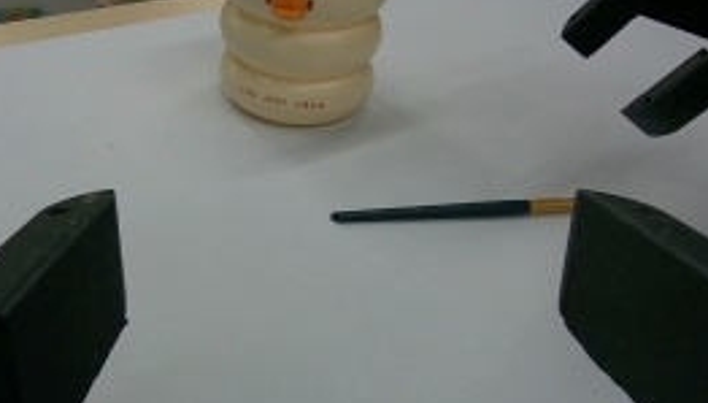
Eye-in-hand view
point (36, 371) camera range = 6.8 cm.
lens-to-point (547, 198) distance = 34.0 cm.
point (36, 371)–point (547, 198) distance = 31.0 cm.
